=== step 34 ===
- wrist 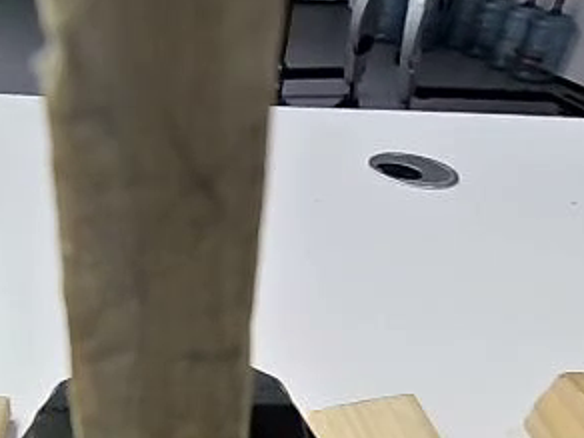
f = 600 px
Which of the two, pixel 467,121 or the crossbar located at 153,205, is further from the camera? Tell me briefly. Pixel 467,121.
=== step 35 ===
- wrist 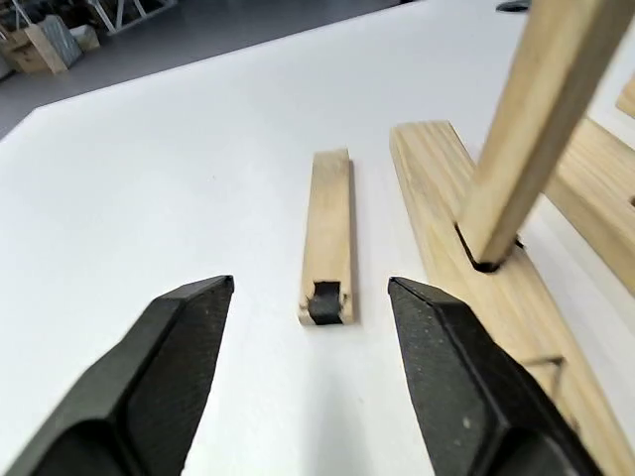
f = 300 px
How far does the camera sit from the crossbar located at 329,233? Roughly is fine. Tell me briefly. Approximately 0.16 meters.
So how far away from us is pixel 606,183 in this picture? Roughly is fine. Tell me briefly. Approximately 0.14 meters.
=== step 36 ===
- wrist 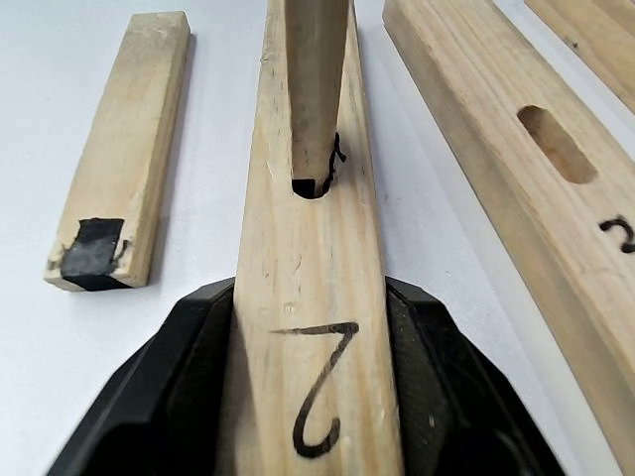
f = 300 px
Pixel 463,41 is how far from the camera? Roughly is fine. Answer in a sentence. I'd estimate 0.11 meters.
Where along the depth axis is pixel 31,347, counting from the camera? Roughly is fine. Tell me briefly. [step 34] Roughly 0.22 meters.
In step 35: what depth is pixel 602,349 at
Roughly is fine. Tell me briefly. 0.11 meters, roughly.
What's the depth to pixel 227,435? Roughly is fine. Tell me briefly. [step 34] Looks like 0.05 meters.
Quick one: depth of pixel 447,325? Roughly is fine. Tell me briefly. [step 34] 0.28 meters from the camera.
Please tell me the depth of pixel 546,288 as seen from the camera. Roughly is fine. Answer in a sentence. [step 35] It's 0.11 meters away.
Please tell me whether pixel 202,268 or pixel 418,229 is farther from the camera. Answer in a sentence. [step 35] It's pixel 202,268.
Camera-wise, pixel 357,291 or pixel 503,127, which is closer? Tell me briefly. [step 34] Going with pixel 357,291.
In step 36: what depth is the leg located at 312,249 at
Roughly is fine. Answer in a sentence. The camera is 0.09 meters from the leg located at 312,249.
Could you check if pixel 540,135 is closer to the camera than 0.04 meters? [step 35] no
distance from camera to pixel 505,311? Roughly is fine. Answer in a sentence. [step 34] I'd say 0.30 meters.
